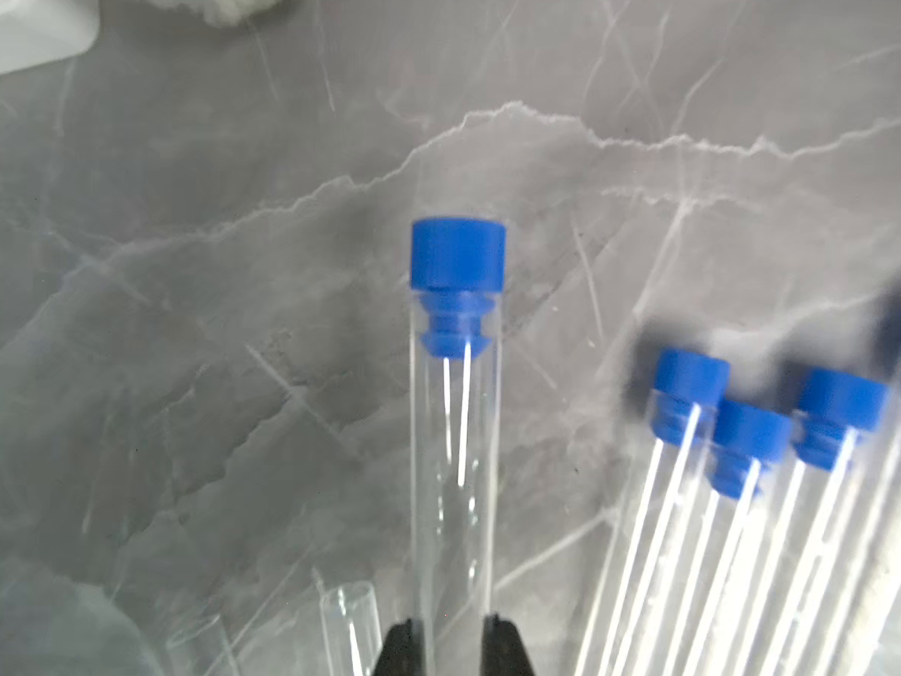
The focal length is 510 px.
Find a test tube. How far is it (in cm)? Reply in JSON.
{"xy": [669, 447], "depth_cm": 12.7}
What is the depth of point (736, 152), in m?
0.122
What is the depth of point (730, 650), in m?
0.126
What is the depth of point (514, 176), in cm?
13.3
